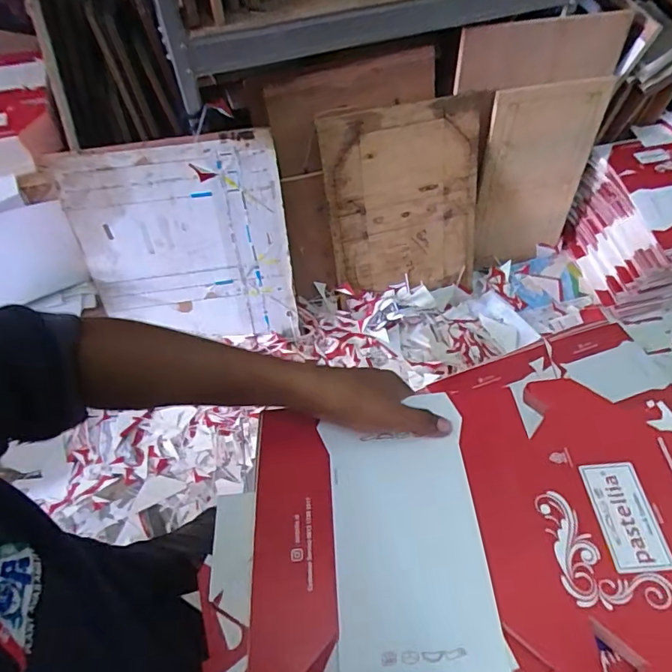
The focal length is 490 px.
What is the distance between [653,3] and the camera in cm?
128.0

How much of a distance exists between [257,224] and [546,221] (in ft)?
3.011

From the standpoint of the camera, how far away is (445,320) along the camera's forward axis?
4.807ft

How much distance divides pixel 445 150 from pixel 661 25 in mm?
551

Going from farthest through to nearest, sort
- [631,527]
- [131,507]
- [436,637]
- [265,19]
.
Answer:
[131,507] > [265,19] > [631,527] > [436,637]

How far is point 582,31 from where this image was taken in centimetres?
116.0

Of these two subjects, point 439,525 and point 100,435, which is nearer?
point 439,525

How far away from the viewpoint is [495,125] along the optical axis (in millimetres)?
1245

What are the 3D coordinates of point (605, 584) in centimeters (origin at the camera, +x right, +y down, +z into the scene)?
(20.8, 19.2, 38.2)

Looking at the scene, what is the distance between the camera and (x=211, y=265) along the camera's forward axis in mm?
1236

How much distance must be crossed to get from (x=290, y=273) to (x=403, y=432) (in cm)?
85.5

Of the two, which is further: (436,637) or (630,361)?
(630,361)

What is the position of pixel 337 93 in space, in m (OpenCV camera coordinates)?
(0.004, -0.555, 1.132)

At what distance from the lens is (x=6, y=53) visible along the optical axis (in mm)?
1503

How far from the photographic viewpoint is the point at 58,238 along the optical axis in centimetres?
119.4

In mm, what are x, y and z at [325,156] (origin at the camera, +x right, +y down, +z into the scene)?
(-27, -438, 1206)

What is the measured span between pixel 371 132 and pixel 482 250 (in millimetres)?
601

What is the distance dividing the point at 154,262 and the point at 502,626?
3.586ft

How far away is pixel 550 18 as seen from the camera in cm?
112.9

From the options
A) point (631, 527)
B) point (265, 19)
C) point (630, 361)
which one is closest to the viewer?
point (631, 527)

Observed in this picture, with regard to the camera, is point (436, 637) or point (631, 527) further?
point (631, 527)

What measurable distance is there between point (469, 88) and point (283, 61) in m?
0.480

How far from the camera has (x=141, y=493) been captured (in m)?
1.210
